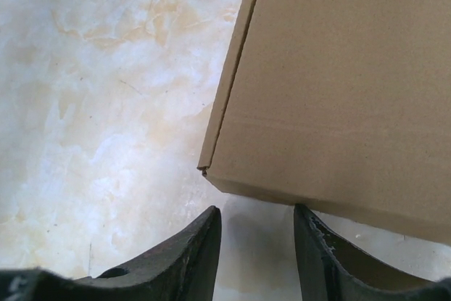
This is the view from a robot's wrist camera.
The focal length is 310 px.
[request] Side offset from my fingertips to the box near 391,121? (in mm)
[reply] right by 54 mm
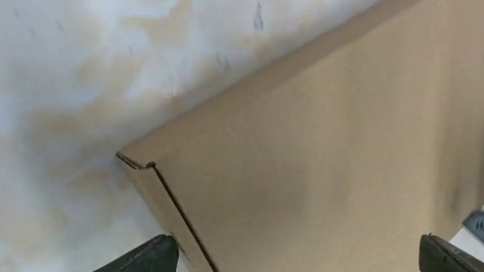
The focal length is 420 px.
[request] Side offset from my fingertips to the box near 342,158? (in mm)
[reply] right by 20 mm
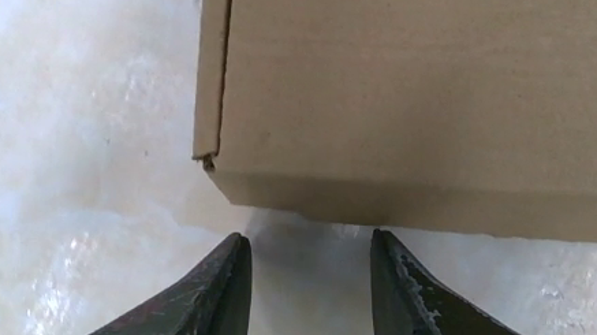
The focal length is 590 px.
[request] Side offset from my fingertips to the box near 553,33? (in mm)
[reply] right by 49 mm
